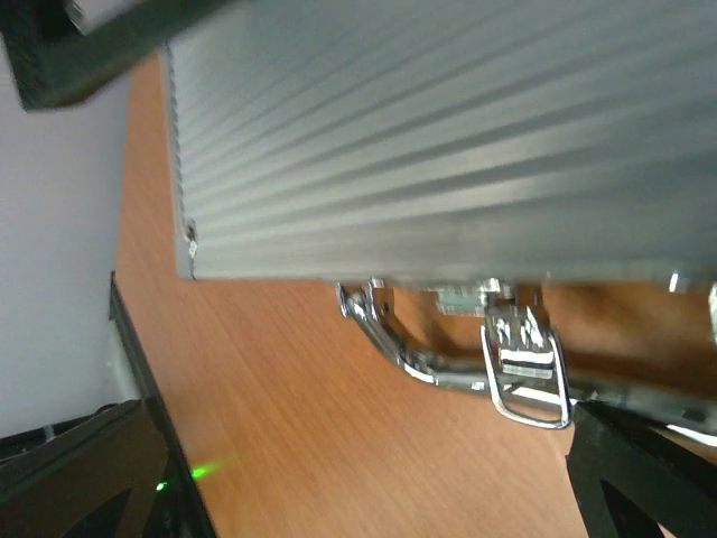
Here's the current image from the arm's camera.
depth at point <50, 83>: 12 centimeters
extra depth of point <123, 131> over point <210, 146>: 35 centimeters
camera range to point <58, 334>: 59 centimeters
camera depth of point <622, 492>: 8 centimeters
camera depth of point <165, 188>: 36 centimeters
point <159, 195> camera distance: 37 centimeters
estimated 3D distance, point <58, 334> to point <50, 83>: 58 centimeters
